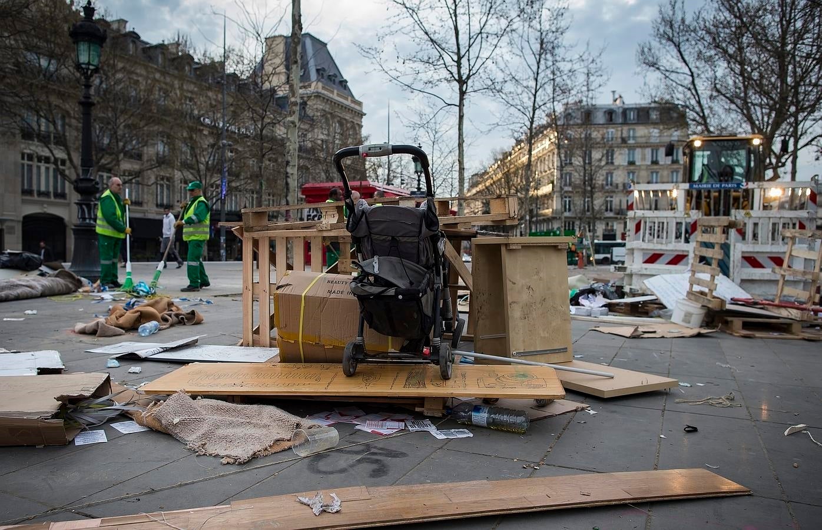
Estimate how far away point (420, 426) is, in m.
3.44
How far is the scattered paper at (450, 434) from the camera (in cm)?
332.4
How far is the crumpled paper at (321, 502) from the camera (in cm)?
229.1
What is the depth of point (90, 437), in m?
3.13
